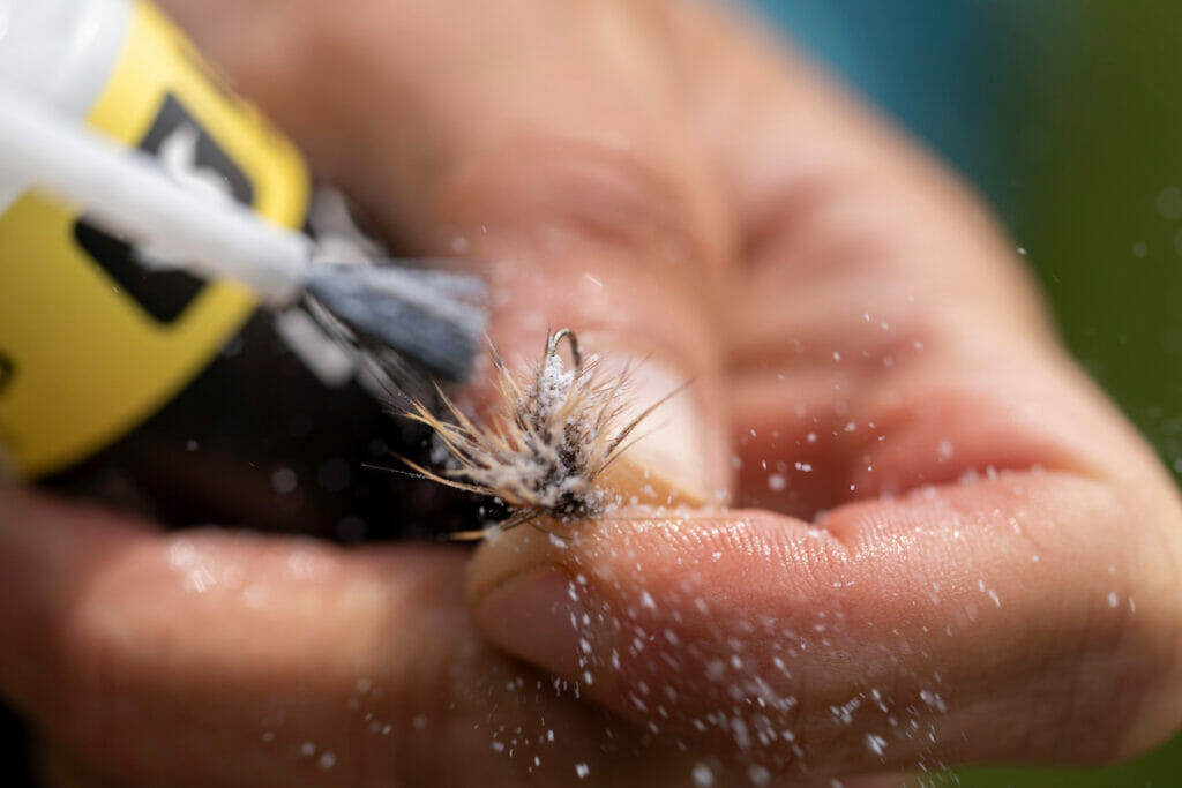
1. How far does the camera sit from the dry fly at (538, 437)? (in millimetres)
118 mm.
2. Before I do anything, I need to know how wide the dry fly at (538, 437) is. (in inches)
0.7 in.
